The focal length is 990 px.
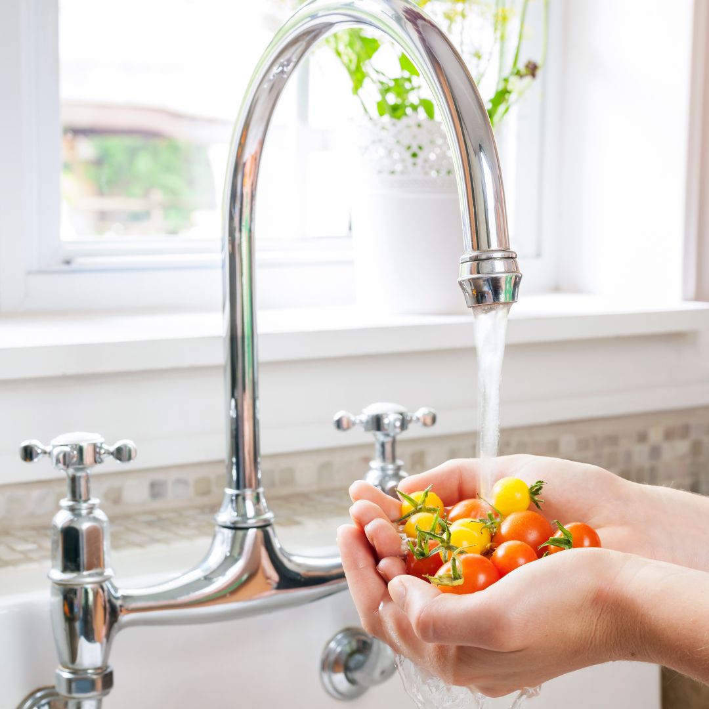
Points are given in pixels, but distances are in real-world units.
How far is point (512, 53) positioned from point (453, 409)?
61cm

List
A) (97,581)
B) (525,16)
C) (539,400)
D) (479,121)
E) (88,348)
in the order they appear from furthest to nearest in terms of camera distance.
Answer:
(525,16), (539,400), (88,348), (97,581), (479,121)

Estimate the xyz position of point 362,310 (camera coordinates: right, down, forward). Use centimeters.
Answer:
(1, -6, 125)

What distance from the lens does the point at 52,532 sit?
0.75 m

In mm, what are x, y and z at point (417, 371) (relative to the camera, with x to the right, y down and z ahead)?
(73, 19, 1143)

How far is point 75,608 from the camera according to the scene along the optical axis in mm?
740

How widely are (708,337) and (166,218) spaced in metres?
0.75

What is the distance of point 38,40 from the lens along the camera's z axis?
1161 millimetres

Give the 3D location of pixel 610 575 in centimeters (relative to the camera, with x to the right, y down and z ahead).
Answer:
(16, 14, 62)

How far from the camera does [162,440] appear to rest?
1.01 metres

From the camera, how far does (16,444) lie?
3.05 feet

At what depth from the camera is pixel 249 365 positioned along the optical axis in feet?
2.62

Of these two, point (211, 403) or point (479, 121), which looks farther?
point (211, 403)

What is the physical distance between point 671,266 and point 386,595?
85cm

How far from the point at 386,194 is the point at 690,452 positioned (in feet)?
1.84

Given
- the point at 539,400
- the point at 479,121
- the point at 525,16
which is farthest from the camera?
the point at 525,16

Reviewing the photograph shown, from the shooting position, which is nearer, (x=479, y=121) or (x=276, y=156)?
(x=479, y=121)

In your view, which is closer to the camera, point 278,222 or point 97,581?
point 97,581

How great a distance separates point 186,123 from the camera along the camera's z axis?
1312mm

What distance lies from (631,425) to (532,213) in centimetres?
39

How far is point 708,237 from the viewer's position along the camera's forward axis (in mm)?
1349

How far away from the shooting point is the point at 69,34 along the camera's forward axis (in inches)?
48.2

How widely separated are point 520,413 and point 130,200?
0.58 m
